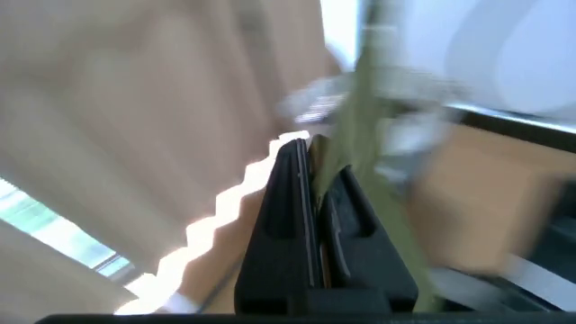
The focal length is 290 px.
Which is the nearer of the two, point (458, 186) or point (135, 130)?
point (135, 130)

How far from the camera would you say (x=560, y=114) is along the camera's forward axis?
1.135 metres

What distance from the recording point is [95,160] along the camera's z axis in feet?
2.555

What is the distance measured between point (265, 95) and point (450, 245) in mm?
907

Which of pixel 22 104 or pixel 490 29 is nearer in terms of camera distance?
pixel 22 104

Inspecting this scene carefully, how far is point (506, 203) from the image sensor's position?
1089 mm

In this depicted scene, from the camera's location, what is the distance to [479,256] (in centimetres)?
99.9

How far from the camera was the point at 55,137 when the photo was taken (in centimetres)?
68.8

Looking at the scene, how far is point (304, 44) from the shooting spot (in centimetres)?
132.0

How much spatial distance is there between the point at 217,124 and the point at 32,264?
658mm

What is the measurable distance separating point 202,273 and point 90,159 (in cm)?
61.9

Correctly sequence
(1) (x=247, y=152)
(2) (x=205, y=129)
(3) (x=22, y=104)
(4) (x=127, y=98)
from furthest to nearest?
1. (1) (x=247, y=152)
2. (2) (x=205, y=129)
3. (4) (x=127, y=98)
4. (3) (x=22, y=104)

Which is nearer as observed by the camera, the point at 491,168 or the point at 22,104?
the point at 22,104

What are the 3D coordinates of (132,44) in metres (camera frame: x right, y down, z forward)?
(-0.400, -0.304, 0.765)

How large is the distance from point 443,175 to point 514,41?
55.5 cm

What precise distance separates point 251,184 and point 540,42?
1.238m

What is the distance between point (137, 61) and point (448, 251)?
3.811 ft

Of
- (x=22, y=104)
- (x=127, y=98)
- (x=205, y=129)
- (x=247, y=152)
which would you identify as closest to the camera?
(x=22, y=104)

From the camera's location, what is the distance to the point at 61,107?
686 millimetres

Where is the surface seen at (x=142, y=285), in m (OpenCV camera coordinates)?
(-0.519, 0.455, 1.058)

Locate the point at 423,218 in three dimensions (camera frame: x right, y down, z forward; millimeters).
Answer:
(527, 220, 1117)

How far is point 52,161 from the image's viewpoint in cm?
71.3

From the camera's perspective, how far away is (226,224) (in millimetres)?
1276
